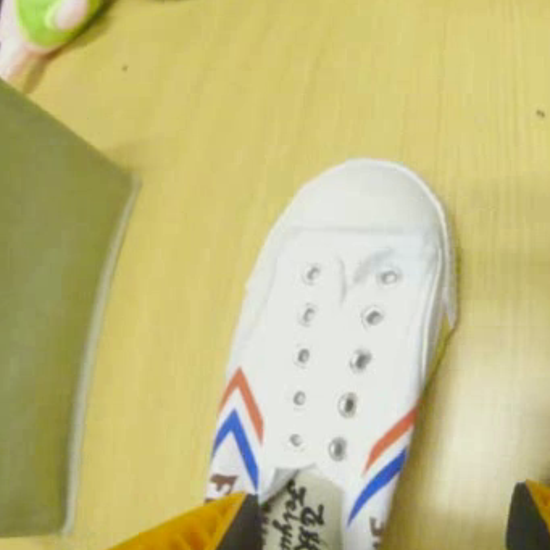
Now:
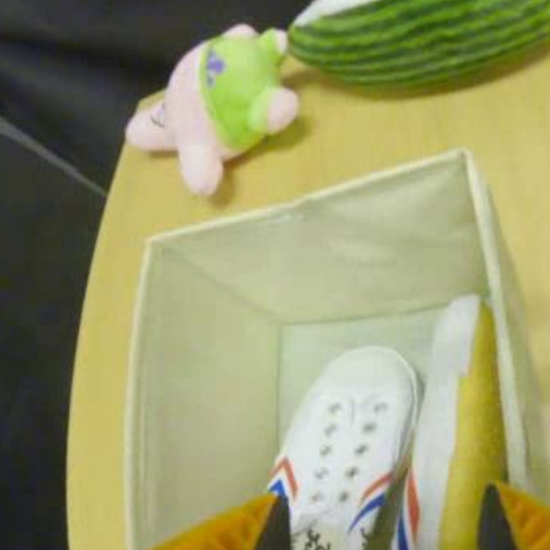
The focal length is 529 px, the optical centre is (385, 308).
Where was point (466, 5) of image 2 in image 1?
out of view
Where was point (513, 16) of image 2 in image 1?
out of view
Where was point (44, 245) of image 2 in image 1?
out of view
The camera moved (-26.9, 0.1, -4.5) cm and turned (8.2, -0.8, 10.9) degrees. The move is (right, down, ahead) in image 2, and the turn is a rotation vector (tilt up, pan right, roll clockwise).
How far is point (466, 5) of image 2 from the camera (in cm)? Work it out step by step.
Match in image 1: out of view, so can't triangulate
Depth ~ 36.4 cm
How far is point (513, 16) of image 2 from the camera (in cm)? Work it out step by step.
Match in image 1: out of view, so can't triangulate
Depth ~ 37.6 cm
